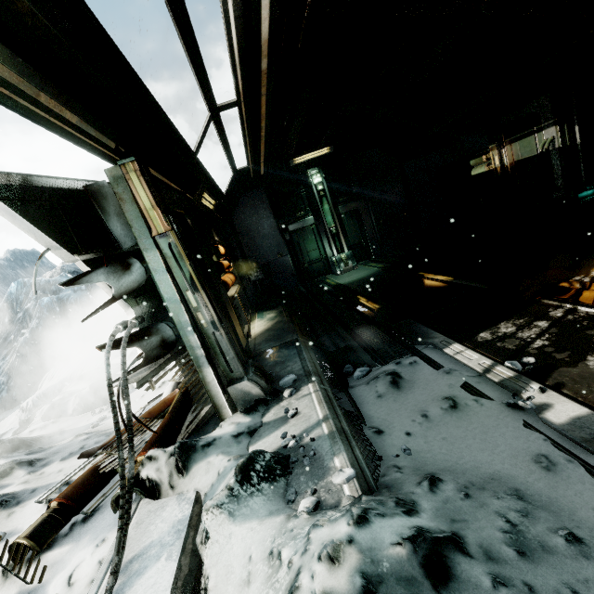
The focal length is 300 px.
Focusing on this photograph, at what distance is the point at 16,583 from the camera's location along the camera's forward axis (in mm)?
2439

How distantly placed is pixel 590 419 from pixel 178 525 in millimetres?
3139

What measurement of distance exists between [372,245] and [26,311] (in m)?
17.0

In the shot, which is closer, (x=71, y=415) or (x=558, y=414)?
(x=558, y=414)

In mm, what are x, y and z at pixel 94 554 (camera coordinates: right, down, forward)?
(-1623, 2061, 2377)

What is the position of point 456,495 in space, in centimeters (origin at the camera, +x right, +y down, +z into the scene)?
(98, 122, 182)

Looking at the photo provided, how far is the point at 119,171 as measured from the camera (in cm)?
262

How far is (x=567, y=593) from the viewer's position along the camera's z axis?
1270 millimetres

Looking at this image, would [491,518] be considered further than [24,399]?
No

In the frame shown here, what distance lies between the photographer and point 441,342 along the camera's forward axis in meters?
4.05

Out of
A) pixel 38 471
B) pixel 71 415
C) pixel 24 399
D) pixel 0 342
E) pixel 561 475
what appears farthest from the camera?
pixel 0 342

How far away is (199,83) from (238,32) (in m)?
0.74

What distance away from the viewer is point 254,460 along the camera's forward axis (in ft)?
7.04

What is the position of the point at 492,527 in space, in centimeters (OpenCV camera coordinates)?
(104, 123, 158)

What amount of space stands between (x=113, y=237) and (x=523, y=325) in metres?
4.95

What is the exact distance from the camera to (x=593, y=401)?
95.7 inches

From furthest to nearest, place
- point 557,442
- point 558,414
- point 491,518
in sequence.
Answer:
point 558,414 > point 557,442 > point 491,518

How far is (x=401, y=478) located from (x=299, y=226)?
34.1 feet

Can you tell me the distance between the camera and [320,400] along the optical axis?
2.97 m

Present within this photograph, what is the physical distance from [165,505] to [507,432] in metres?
2.77

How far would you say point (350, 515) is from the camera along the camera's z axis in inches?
58.2

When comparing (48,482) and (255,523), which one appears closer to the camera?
(255,523)

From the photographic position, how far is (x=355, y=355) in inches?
182
